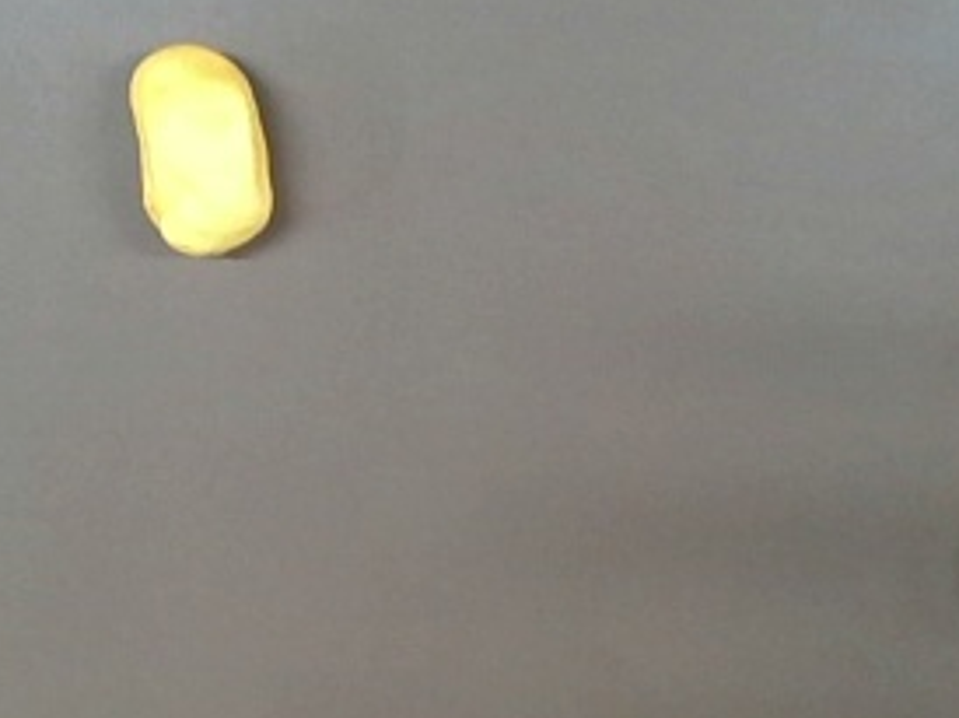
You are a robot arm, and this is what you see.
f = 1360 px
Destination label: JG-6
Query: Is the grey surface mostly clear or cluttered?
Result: The grey surface is mostly clear.
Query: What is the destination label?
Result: The destination label is JG-6.
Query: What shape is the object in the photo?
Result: a rounded, elongated oval
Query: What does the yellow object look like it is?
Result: possibly a potato or bread roll
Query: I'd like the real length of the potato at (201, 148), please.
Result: Maybe 9.5 cm.
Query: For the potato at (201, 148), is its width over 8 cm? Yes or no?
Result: No.
